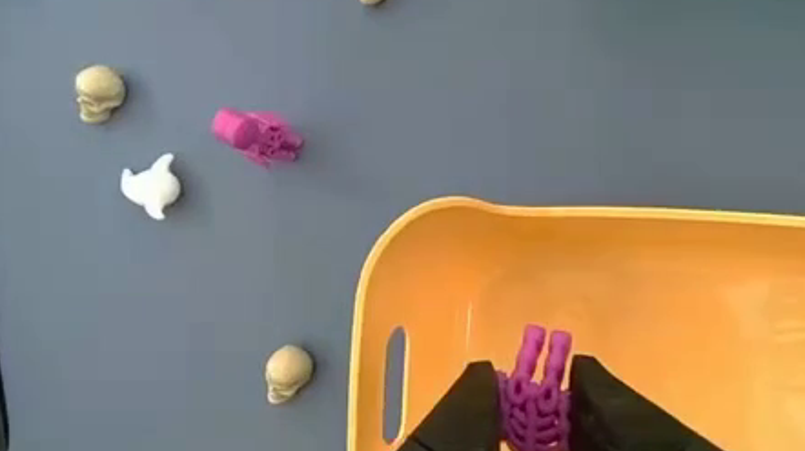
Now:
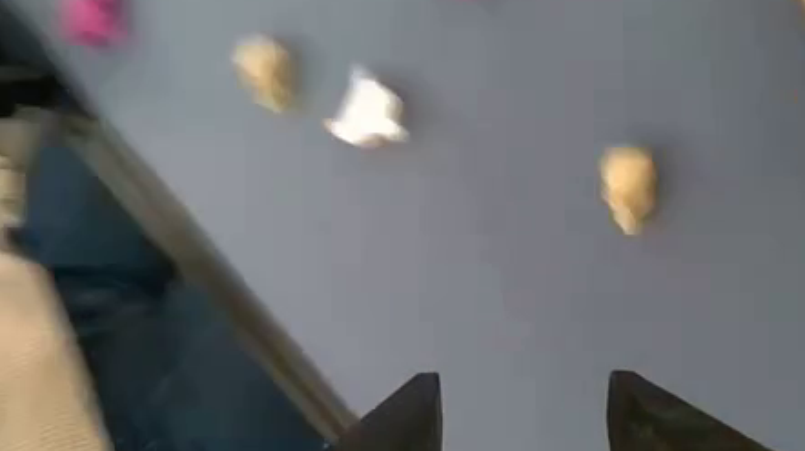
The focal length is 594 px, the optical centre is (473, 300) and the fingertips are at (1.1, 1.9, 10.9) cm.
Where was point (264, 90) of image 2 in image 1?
[83, 104]
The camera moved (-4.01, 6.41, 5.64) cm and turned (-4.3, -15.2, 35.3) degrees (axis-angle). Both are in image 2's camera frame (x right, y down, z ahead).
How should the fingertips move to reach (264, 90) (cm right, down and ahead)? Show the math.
Match in image 1: (83, 104)
Lens distortion: small
With the camera's turn undone = (83, 104) rotated by (4.3, 15.2, -35.3) degrees = (222, 275)
Parallax in y = 275 - 90 = 185 px
Pixels from centre = 275 - 300 = -25 px
Depth = (focal length * move down - pixels from centre * move ahead) / parallax = (594 * 6.41 - (-25) * 5.64) / 185 = (3807.54 - (-141)) / 185 = 3948.54 / 185 = 21.3 cm
Right of the camera = (x - centre x) * depth / focal length = (264 - 473) * 21.3 / 594 = -7.5 cm
Down from the camera = (y - centre y) * depth / focal length = (90 - 300) * 21.3 / 594 = -7.5 cm
From the fingertips = (right, down, depth) - fingertips = (-7.5, -7.5, 21.3) - (1.1, 1.9, 10.9) = (-8.6, -9.4, 10.4) cm
If I closed now, would that point be between the fingertips? no
